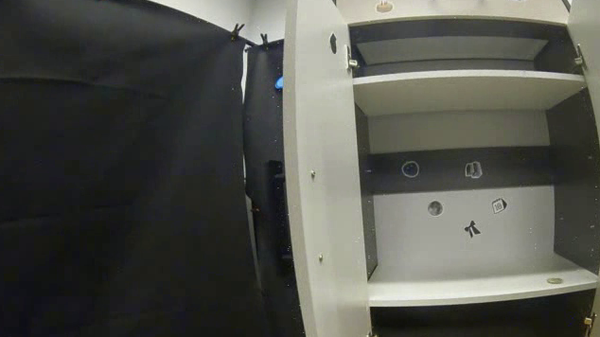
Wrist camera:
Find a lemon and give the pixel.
not in the image

Depth to pixel (403, 304), please. Measure in mm.
432 mm

Find a cabinet. Give the pixel, then the depth in mm.
(467, 156), 646 mm

